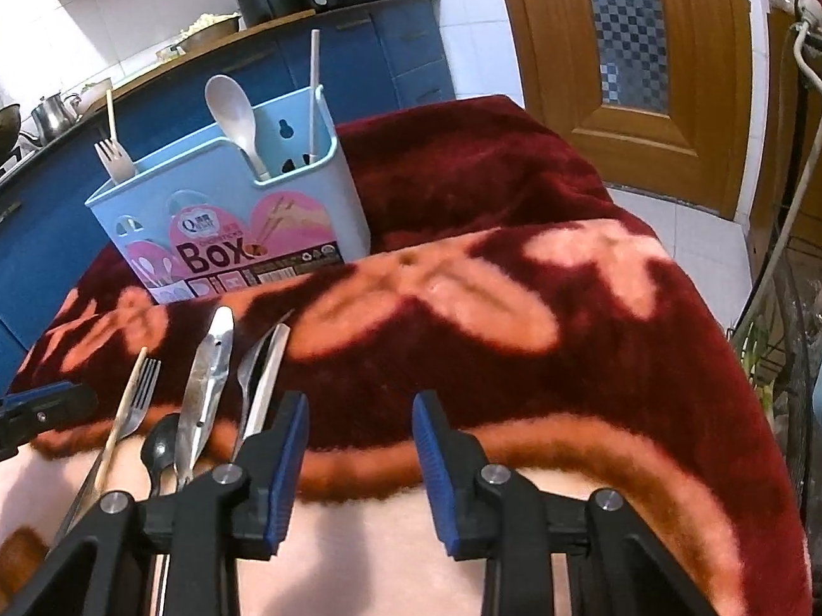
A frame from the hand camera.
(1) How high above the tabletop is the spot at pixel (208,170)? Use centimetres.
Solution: 8.5cm
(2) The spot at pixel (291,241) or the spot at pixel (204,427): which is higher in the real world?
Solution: the spot at pixel (291,241)
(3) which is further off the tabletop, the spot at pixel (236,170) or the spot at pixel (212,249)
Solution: the spot at pixel (236,170)
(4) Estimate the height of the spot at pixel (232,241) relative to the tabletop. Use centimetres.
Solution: 3.4cm
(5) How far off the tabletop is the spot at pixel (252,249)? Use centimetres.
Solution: 2.4cm
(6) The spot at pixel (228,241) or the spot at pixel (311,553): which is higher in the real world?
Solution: the spot at pixel (228,241)
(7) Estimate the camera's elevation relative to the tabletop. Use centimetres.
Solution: 13.7cm
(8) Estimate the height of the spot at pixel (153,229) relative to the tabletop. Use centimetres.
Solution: 6.1cm
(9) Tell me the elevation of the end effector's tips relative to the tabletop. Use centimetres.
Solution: 2.8cm
